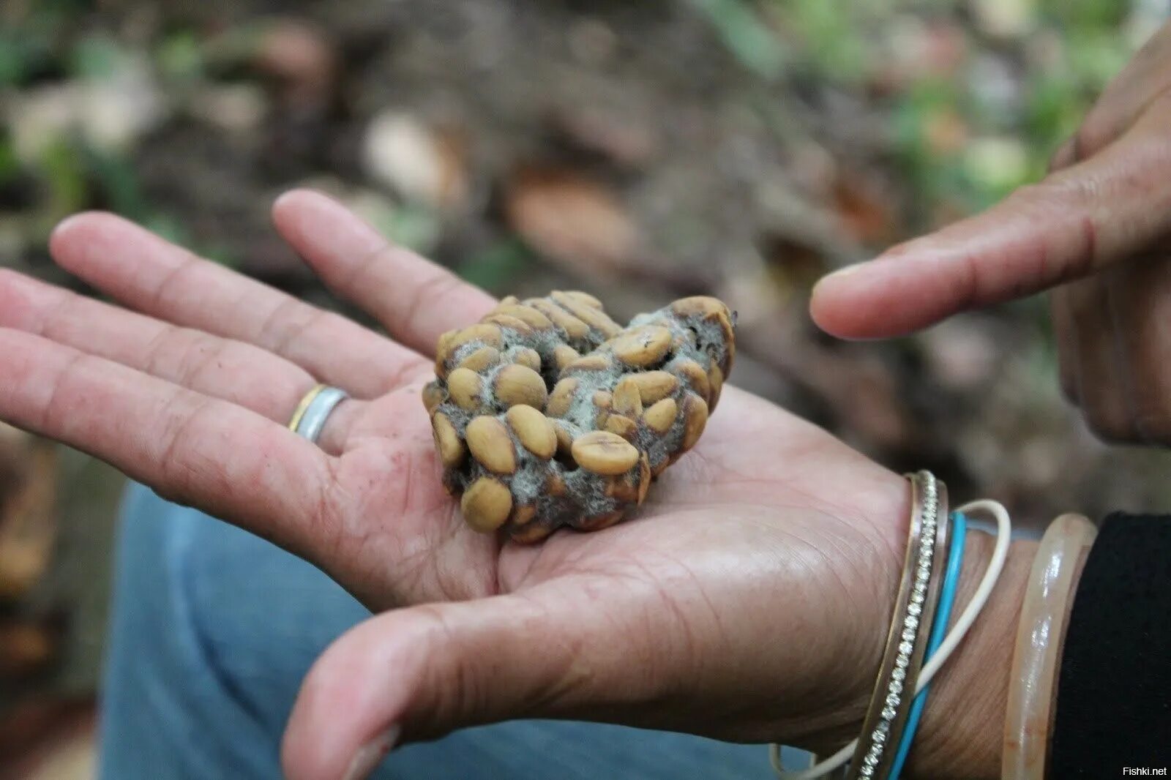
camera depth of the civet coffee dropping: 33 cm.
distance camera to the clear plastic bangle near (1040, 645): 31 cm.
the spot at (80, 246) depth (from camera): 38 cm.
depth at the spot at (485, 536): 32 cm.
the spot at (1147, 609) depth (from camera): 30 cm.
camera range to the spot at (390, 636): 26 cm.
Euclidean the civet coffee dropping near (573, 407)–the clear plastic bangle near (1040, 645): 10 cm.
